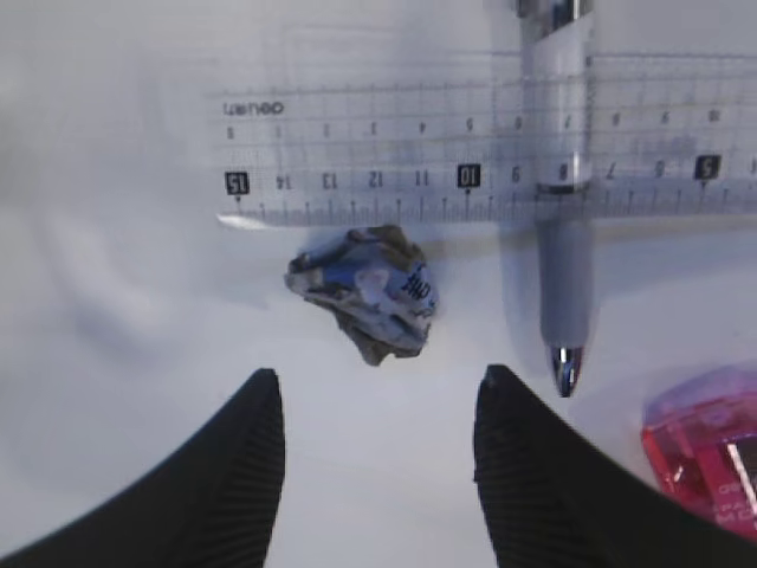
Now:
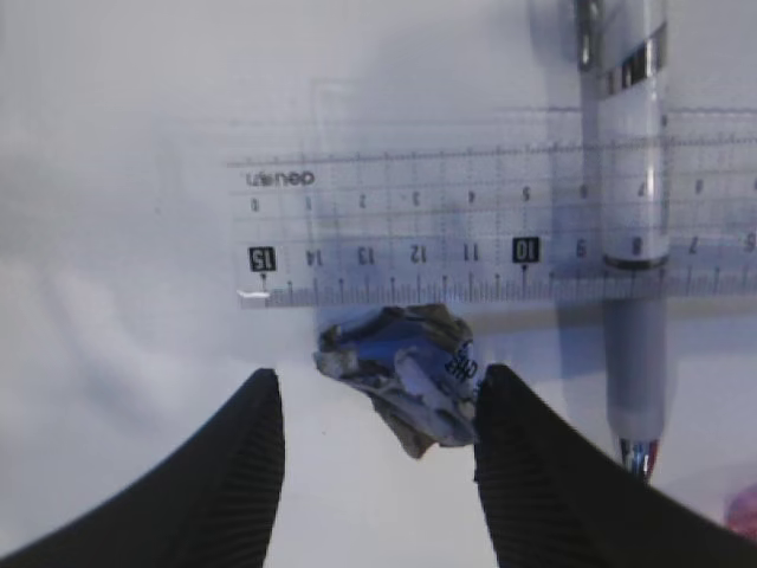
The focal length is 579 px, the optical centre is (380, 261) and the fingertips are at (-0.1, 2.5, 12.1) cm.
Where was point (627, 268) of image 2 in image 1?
[555, 192]
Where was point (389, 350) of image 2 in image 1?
[351, 272]
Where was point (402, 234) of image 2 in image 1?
[362, 162]
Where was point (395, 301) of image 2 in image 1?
[355, 223]
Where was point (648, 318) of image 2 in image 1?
[575, 237]
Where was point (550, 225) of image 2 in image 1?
[490, 153]
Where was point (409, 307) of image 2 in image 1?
[368, 228]
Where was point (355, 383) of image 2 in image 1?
[319, 297]
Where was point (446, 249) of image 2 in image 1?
[400, 174]
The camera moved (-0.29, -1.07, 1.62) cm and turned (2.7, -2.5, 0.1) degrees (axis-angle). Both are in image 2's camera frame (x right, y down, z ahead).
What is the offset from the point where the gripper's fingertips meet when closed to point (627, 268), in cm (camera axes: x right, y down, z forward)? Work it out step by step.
Match in image 1: (555, 192)
Lens distortion: small
Corrected for the turn = (555, 192) rotated by (-2.7, 2.5, -0.1) degrees = (582, 218)
Shift in y = 218 − 268 = -50 px
Pixels from centre = 218 − 261 = -43 px
Depth = (focal length × move down − pixels from centre × move ahead) ÷ shift = (579 × (-1.07) − (-43) × 1.62) ÷ (-50) = (-619.53 − (-69.66)) ÷ (-50) = -549.87 ÷ (-50) = 11.0 cm
Right of the camera = (x − centre x) × depth ÷ focal length = (627 − 380) × 11.0 ÷ 579 = 4.7 cm
Down from the camera = (y − centre y) × depth ÷ focal length = (268 − 261) × 11.0 ÷ 579 = 0.1 cm
From the fingertips = (right, down, depth) − fingertips = (4.7, 0.1, 11.0) − (-0.1, 2.5, 12.1) = (4.8, -2.4, -1.1) cm
Between the fingers? no
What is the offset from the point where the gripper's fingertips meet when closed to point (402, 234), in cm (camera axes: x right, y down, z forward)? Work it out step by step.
Match in image 1: (362, 162)
Lens distortion: small
Corrected for the turn = (362, 162) rotated by (-2.7, 2.5, -0.1) degrees = (387, 190)
Shift in y = 190 − 234 = -44 px
Pixels from centre = 190 − 261 = -71 px
Depth = (focal length × move down − pixels from centre × move ahead) ÷ shift = (579 × (-1.07) − (-71) × 1.62) ÷ (-44) = (-619.53 − (-115.02)) ÷ (-44) = -504.51 ÷ (-44) = 11.5 cm
Right of the camera = (x − centre x) × depth ÷ focal length = (402 − 380) × 11.5 ÷ 579 = 0.4 cm
Down from the camera = (y − centre y) × depth ÷ focal length = (234 − 261) × 11.5 ÷ 579 = -0.5 cm
From the fingertips = (right, down, depth) − fingertips = (0.4, -0.5, 11.5) − (-0.1, 2.5, 12.1) = (0.5, -3.0, -0.6) cm
Between the fingers? no
